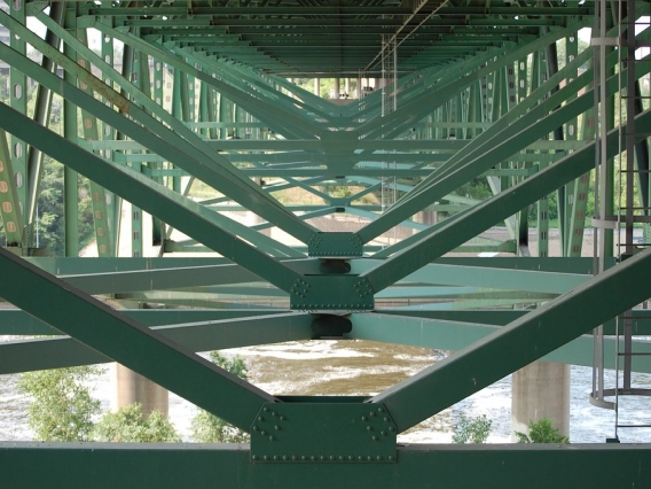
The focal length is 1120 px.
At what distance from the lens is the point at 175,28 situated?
60.4 ft

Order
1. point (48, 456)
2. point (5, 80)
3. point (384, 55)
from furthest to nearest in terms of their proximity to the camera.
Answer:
point (5, 80)
point (384, 55)
point (48, 456)

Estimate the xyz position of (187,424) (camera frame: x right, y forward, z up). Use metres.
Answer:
(-4.33, 35.12, -5.63)

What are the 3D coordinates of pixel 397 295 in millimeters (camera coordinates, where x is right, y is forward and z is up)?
(899, 14035, -640)

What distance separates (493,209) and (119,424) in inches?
744

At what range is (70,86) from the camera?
9675 millimetres

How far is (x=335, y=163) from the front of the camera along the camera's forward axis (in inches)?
682

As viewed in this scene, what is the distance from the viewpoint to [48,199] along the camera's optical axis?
69.0 meters

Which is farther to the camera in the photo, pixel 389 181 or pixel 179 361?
pixel 389 181

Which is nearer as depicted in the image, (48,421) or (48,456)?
(48,456)

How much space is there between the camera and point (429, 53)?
84.5 ft

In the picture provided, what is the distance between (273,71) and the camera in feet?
131

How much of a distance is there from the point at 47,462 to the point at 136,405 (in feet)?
73.9

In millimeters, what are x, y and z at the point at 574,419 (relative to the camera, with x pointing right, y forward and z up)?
(8092, 36271, -5674)

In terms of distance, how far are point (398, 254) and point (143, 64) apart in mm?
12250

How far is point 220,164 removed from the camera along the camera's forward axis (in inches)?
502

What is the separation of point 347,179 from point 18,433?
14.7 meters

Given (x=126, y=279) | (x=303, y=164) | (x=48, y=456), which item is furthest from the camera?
(x=303, y=164)

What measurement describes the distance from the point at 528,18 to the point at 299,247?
5890 millimetres

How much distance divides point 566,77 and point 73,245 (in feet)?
23.1

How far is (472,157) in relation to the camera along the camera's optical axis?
1272 centimetres

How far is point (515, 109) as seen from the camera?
13.7 meters

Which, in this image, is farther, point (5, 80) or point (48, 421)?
point (5, 80)
